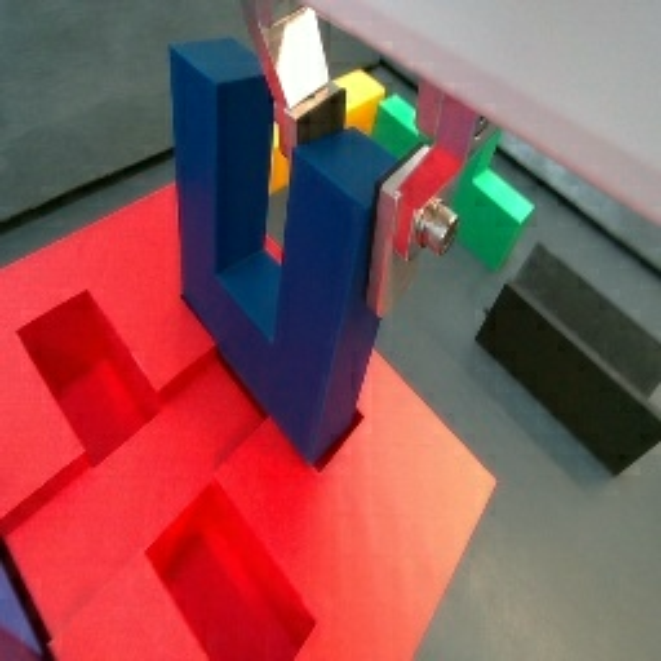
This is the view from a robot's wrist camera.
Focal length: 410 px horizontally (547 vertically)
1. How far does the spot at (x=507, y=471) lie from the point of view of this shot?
0.266 metres or so.
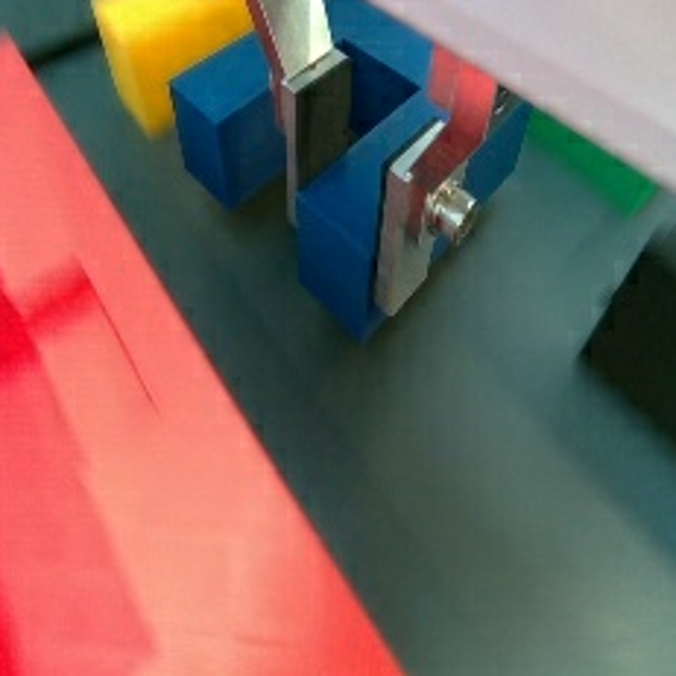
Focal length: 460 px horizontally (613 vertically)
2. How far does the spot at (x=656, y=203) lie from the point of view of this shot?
0.217 metres or so.
